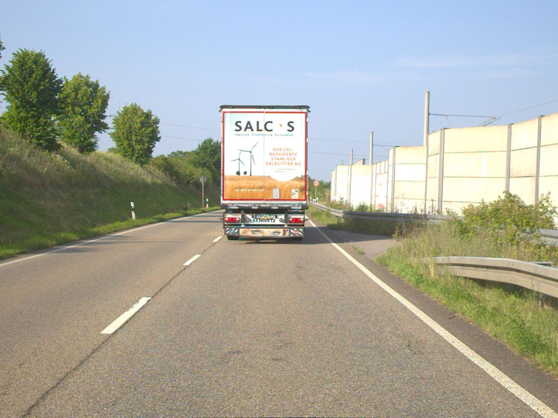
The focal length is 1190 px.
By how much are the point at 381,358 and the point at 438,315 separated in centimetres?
397

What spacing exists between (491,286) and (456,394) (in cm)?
867

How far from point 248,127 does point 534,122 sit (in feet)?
44.6

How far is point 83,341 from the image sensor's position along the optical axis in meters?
12.1

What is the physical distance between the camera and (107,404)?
8.59 m

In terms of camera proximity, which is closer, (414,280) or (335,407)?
(335,407)

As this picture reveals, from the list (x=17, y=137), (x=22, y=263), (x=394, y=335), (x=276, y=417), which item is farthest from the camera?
(x=17, y=137)

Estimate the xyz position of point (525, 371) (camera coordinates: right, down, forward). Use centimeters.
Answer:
(214, 140, 1037)

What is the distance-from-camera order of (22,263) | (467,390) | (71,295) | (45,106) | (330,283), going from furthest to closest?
(45,106) → (22,263) → (330,283) → (71,295) → (467,390)

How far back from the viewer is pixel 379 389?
9.35 m

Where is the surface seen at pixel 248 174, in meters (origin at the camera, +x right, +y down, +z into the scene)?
(-0.88, -0.98, 33.98)

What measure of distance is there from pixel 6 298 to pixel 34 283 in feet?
8.65

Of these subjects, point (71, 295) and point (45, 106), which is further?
point (45, 106)

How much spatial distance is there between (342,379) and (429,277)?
367 inches

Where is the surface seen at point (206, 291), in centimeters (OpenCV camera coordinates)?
(-110, 124, 1814)

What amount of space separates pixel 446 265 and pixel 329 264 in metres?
5.60

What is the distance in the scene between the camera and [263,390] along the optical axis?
9.26m

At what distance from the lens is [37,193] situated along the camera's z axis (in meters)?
49.3

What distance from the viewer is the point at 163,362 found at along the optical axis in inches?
420

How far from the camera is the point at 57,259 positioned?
83.4 ft

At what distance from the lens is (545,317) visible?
43.5 feet

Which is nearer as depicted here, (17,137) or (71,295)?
(71,295)

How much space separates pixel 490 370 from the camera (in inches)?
407
